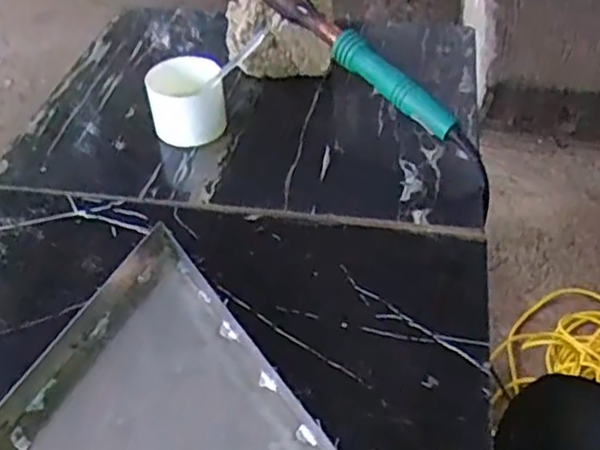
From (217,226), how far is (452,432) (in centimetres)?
23.3

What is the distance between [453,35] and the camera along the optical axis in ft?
2.371

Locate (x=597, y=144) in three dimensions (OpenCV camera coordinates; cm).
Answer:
(68.9, -18.7, 156.4)

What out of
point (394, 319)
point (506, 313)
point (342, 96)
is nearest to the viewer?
point (394, 319)

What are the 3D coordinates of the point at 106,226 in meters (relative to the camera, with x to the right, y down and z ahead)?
(-0.151, 0.001, 0.541)

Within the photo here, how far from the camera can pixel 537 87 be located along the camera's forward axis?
154.6 cm

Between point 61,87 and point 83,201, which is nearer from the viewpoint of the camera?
point 83,201

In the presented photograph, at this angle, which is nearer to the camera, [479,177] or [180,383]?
[180,383]

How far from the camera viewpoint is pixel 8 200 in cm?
56.8

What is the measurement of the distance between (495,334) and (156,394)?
88.1cm

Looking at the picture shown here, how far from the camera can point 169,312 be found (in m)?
0.477

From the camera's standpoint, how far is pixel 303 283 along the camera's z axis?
1.628 ft

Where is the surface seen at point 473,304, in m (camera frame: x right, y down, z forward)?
(0.122, 0.056, 0.479)

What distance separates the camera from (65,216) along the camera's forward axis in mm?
553

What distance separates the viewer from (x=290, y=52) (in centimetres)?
66.5

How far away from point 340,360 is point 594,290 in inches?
38.13

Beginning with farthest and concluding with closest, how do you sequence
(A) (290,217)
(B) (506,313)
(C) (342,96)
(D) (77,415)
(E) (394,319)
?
(B) (506,313)
(C) (342,96)
(A) (290,217)
(E) (394,319)
(D) (77,415)

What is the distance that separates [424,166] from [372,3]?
172.0 centimetres

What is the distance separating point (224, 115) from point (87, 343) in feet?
0.786

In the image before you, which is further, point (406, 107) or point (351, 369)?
point (406, 107)

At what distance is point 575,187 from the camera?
148.5 centimetres

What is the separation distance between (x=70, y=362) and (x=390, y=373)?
20.5cm

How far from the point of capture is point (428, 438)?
16.44 inches
